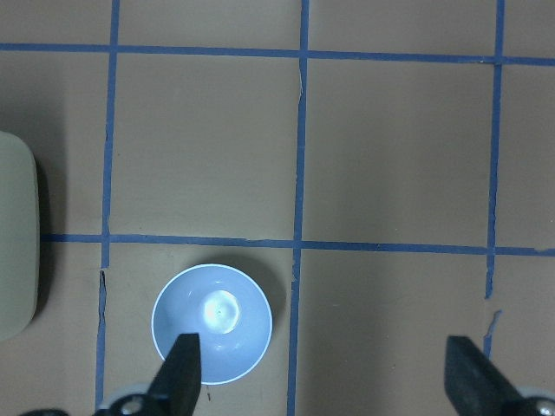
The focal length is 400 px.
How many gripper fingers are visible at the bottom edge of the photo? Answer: Two gripper fingers
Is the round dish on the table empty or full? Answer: The round dish is empty.
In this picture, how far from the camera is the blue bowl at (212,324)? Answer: Depth: 500 mm.
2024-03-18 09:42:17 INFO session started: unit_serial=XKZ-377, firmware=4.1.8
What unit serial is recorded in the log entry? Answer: XKZ-377
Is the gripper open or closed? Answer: The gripper is open.
